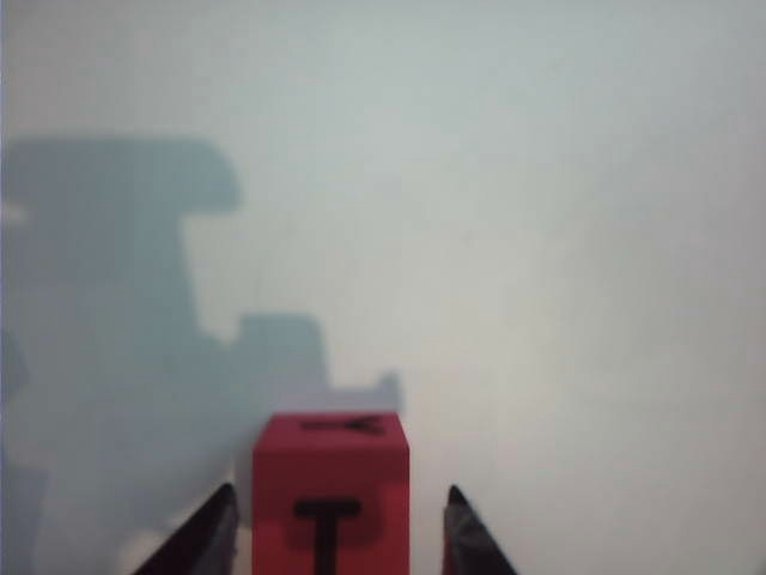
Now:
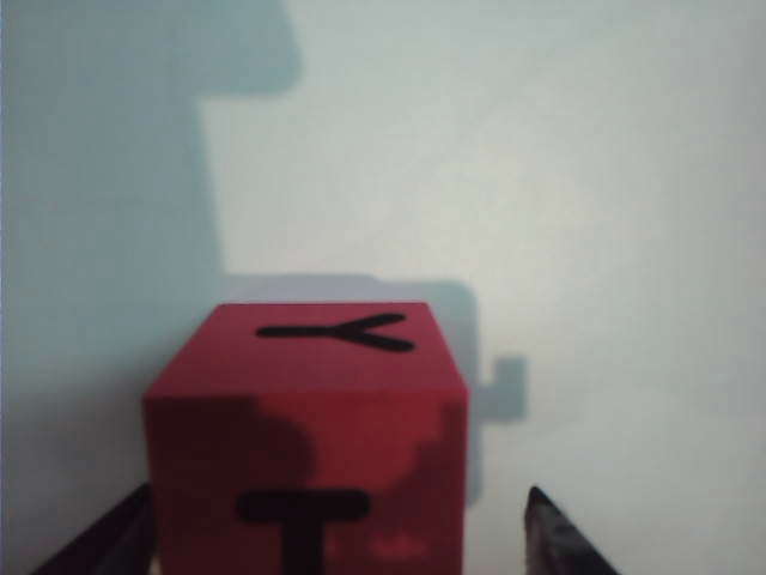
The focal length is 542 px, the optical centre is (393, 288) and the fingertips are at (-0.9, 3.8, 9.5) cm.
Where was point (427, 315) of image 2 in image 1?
[396, 418]
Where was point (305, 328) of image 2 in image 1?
[327, 424]
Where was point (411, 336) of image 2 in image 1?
[385, 427]
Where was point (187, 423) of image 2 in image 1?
[277, 466]
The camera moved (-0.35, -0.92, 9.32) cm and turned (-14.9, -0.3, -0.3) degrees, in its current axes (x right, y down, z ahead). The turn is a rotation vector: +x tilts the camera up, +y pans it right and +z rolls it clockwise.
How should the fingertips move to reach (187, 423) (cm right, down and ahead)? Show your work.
Same point in image 1: (277, 466)
Lens distortion: small
Corrected for the turn = (277, 466) rotated by (14.9, 0.3, 0.3) degrees = (285, 318)
Parallax in y = 318 − 423 = -105 px
Pixels from centre = 318 − 288 = 30 px
Depth = (focal length × move down − pixels from centre × move ahead) ÷ parallax = (542 × (-0.92) − 30 × 9.32) ÷ (-105) = (-498.64 − 279.6) ÷ (-105) = -778.24 ÷ (-105) = 7.4 cm
Right of the camera = (x − centre x) × depth ÷ focal length = (187 − 393) × 7.4 ÷ 542 = -2.8 cm
Down from the camera = (y − centre y) × depth ÷ focal length = (423 − 288) × 7.4 ÷ 542 = 1.8 cm
Offset = (right, down, depth) − fingertips = (-2.8, 1.8, 7.4) − (-0.9, 3.8, 9.5) = (-1.9, -2.0, -2.1) cm
Would the fingertips close on that exact spot? no
